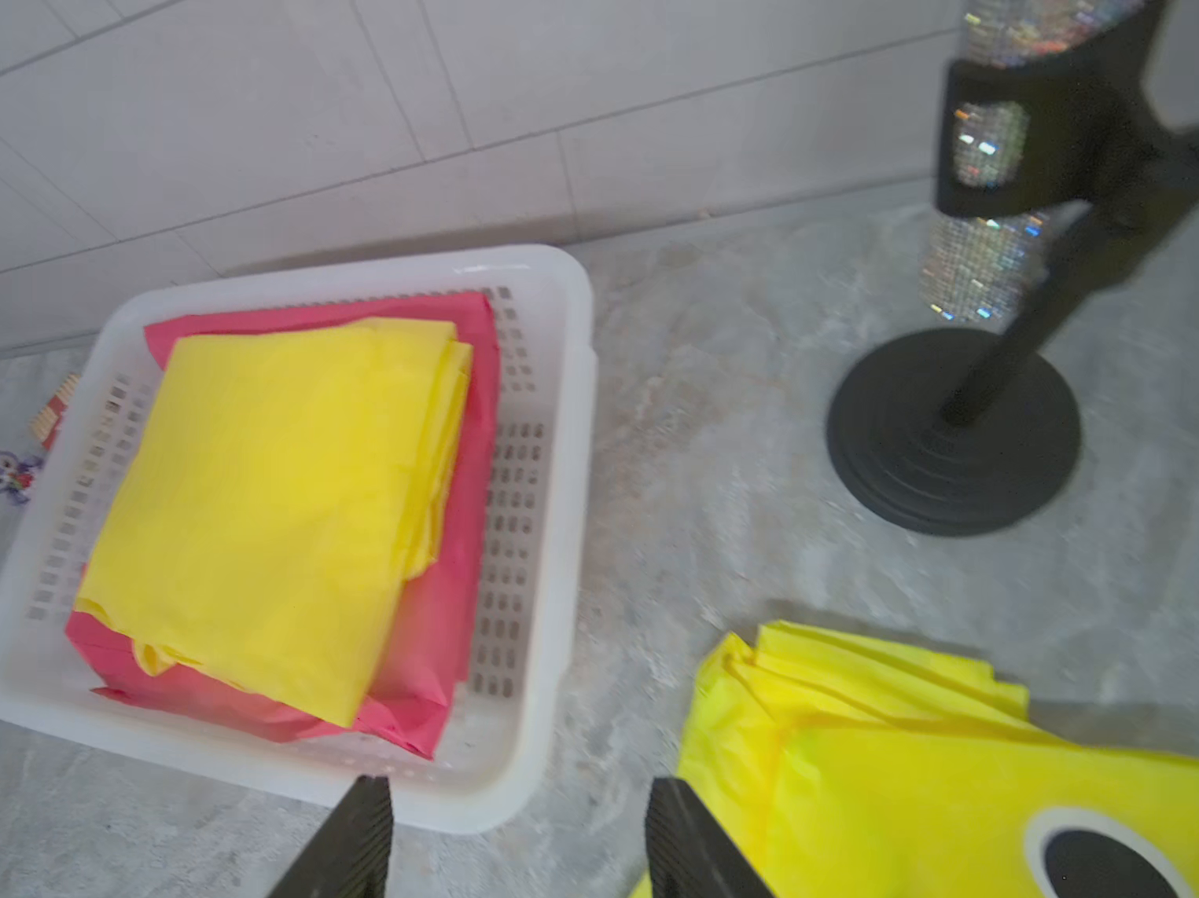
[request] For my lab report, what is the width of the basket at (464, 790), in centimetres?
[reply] 27.2cm or so.
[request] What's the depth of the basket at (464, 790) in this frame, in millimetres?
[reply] I'd say 218mm.
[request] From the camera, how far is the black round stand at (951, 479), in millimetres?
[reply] About 280mm from the camera.
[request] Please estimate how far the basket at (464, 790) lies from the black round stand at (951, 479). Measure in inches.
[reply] It comes to 11.3in.
